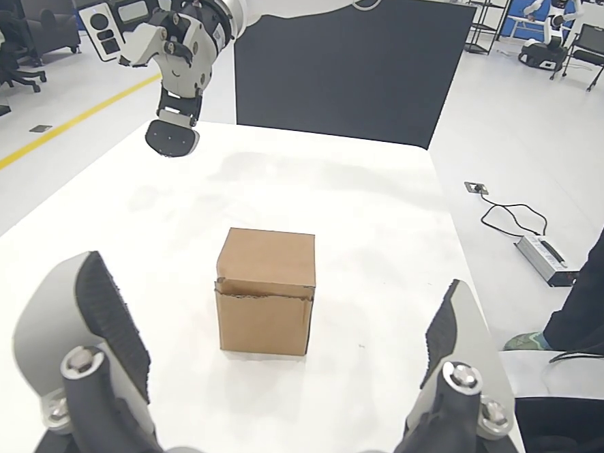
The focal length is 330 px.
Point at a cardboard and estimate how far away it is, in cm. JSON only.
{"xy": [264, 284], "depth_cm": 23.9}
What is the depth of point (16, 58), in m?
2.90
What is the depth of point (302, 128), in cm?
121.2
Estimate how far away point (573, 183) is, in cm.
211.7
